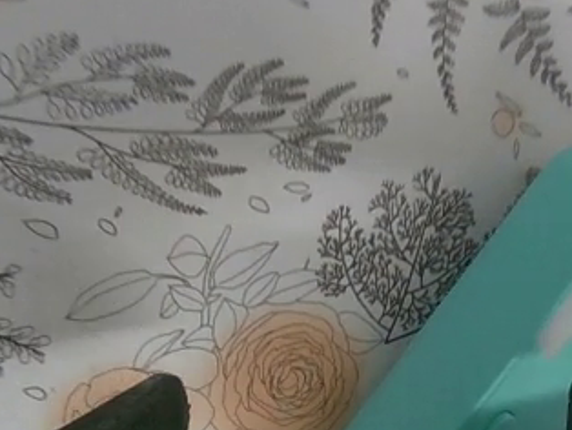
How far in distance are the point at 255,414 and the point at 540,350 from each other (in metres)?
0.074

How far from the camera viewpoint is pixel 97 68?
15.9cm

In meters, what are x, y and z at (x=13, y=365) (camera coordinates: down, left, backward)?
(0.033, 0.059, -0.160)

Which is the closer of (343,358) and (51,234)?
(51,234)

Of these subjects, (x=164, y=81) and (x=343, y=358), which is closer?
(x=164, y=81)

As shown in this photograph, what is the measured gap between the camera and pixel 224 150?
170mm

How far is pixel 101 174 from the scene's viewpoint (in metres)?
0.161

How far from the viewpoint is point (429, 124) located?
0.612 feet

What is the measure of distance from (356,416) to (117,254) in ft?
0.232

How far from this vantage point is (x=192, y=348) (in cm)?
17.3

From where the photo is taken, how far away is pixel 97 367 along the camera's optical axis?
0.166m

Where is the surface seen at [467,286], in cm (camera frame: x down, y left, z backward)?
(1.8, -4.5, -17.1)

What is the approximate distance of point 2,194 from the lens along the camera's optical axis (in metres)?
0.155

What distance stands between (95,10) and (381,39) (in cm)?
6.6

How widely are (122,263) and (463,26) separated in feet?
0.339

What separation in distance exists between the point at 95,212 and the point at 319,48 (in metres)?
0.064

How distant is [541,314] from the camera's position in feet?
0.496

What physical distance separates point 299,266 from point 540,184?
0.063 metres

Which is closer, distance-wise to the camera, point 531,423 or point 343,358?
point 531,423

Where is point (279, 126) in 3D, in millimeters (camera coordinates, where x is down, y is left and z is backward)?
(-20, 1, -173)

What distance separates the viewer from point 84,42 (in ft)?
0.515
